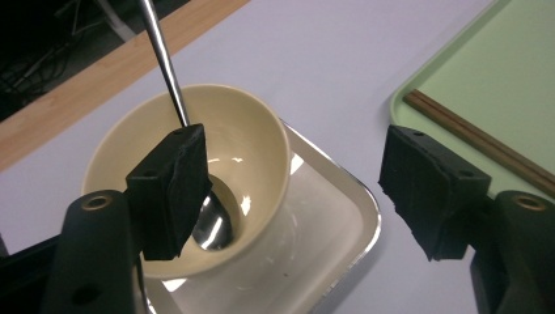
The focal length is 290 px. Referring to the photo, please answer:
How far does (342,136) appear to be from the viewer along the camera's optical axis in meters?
0.24

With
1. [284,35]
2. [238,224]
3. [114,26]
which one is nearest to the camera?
[238,224]

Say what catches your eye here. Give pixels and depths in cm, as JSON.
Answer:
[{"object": "bowl", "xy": [250, 139], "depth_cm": 20.3}, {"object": "small metal tray", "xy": [340, 216], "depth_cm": 20.2}]

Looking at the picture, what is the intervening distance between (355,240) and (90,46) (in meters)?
1.94

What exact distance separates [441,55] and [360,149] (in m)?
0.12

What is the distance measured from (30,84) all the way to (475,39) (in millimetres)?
1979

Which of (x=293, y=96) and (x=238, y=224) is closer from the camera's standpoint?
(x=238, y=224)

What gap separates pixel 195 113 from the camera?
0.661ft

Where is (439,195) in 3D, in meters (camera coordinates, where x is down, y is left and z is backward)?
(0.011, -0.045, -0.078)

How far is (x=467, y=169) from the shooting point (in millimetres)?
76

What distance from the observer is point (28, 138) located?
0.31 metres

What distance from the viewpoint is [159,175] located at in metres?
0.07

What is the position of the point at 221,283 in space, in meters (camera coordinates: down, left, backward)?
(0.084, 0.037, -0.190)

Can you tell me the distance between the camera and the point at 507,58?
25.3 centimetres

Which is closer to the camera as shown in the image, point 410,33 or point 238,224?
point 238,224

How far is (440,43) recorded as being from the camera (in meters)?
0.28

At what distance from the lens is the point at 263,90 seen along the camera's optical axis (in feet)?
0.90

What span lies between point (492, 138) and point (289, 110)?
0.521 feet
